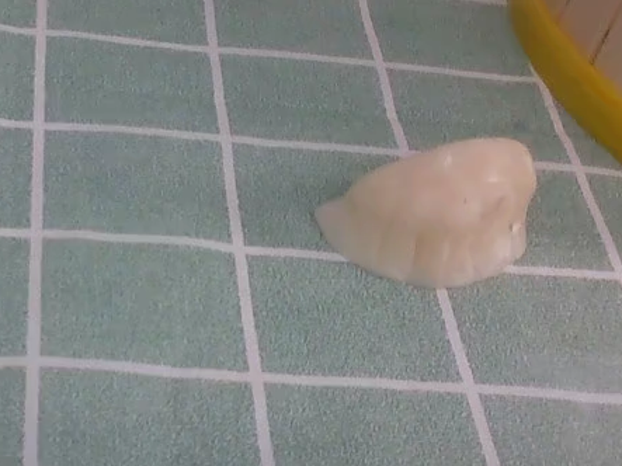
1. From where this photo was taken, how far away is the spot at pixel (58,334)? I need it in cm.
26.3
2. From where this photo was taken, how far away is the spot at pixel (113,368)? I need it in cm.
26.1
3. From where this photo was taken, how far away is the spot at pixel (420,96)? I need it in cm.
36.6
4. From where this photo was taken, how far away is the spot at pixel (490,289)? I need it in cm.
31.2
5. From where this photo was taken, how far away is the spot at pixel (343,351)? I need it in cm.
28.2
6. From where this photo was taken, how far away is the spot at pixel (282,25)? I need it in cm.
37.5
